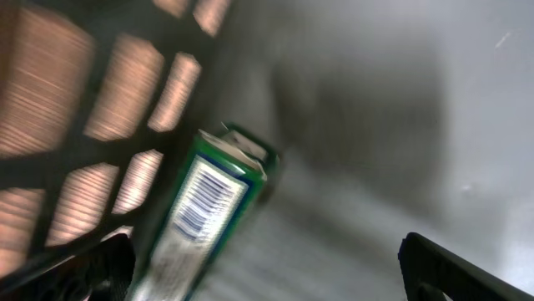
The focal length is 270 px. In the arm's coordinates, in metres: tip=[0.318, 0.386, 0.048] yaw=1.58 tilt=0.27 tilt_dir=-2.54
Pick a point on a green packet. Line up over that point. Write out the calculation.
Green packet: pixel (227, 170)
Spot straight below the gripper: (275, 209)
Error right in the picture ≈ -0.012 m
Error up in the picture ≈ 0.028 m
Picture right, in the arm's axes = (cos(yaw), sin(yaw)) = (cos(1.58), sin(1.58)) = (-0.009, 1.000)
Picture up, in the arm's axes = (-sin(yaw), cos(yaw)) = (-1.000, -0.009)
Move = error right × picture right + error up × picture up = -0.012 × (-0.009, 1.000) + 0.028 × (-1.000, -0.009) = (-0.028, -0.012) m
Goal = tip + move = (0.318, 0.386) + (-0.028, -0.012) = (0.290, 0.374) m
Length of the move = √((-0.028)² + (-0.012)²) = 0.030 m
Already lined up (within 0.02 m)? 0.030 ≥ 0.02, so no
